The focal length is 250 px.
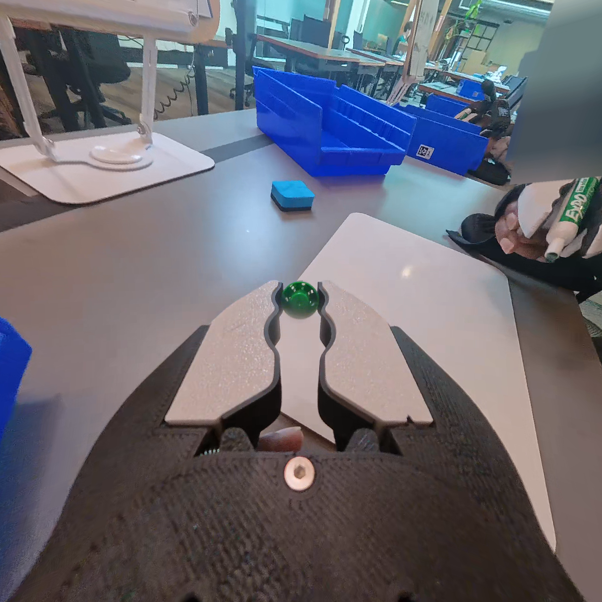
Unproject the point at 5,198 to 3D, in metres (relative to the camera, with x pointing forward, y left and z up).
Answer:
(0.264, 0.308, 0.107)

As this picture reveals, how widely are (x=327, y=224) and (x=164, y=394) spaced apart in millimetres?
321

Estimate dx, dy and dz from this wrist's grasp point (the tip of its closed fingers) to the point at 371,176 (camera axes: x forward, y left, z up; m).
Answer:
(0.365, -0.142, 0.241)

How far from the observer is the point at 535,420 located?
20.4 cm

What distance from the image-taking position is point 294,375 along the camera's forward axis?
0.192 meters

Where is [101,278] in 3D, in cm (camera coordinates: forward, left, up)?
(21.9, 17.3, 2.0)

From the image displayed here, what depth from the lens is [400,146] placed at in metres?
0.502

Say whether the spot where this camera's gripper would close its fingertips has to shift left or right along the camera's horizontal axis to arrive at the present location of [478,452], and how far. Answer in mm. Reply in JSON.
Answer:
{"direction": "right", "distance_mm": 41}

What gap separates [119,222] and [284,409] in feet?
0.860

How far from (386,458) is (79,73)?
5.621 ft

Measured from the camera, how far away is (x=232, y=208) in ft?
1.090

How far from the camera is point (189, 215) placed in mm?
305

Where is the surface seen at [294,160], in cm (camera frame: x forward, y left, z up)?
(48.5, 1.2, 27.1)

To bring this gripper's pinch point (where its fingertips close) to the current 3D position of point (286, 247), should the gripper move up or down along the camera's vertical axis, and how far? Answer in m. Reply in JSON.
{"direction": "up", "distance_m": 0.054}

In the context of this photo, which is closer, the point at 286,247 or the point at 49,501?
the point at 49,501

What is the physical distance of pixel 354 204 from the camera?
1.340 ft

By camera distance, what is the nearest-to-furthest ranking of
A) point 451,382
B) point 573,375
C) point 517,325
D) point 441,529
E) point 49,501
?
point 441,529 < point 451,382 < point 49,501 < point 573,375 < point 517,325

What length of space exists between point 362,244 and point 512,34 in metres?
6.984

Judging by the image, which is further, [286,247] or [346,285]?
[286,247]

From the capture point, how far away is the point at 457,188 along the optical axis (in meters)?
0.561

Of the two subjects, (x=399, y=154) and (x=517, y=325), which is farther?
(x=399, y=154)

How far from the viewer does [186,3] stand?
0.974 feet

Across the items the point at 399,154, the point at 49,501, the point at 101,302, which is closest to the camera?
the point at 49,501

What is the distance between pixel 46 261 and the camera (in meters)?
0.220

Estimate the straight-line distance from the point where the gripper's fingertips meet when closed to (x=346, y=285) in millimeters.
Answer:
137

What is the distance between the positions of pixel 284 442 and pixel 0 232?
12.38 inches

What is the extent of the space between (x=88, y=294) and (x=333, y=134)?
654 millimetres
